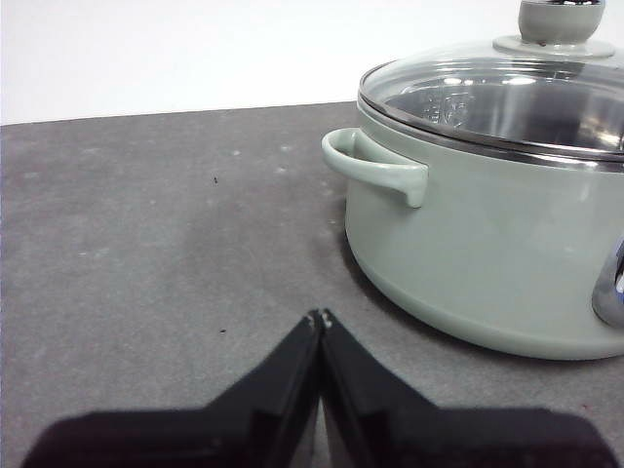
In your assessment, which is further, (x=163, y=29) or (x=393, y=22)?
(x=393, y=22)

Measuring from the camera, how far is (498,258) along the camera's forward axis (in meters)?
0.228

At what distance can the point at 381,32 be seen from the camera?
75.2 centimetres

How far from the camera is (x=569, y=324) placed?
0.234m

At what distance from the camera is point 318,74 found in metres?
0.773

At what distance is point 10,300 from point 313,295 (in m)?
0.222

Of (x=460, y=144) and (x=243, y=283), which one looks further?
(x=243, y=283)

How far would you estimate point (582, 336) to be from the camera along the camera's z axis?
0.238m

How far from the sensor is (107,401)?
25.2 centimetres

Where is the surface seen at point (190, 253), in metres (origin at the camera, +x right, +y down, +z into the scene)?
(-0.110, 0.016, 0.379)

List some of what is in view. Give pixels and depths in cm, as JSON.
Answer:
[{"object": "steamer", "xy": [487, 253], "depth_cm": 22.9}]

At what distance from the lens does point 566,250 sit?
21.3 centimetres

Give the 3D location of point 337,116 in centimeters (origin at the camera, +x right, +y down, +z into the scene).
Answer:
(3.0, -18.9, 70.6)

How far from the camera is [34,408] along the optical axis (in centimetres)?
24.8

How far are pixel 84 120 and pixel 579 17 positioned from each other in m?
0.694

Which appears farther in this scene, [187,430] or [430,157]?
[430,157]

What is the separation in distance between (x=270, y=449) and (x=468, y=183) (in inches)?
7.15

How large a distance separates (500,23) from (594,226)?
2.326ft
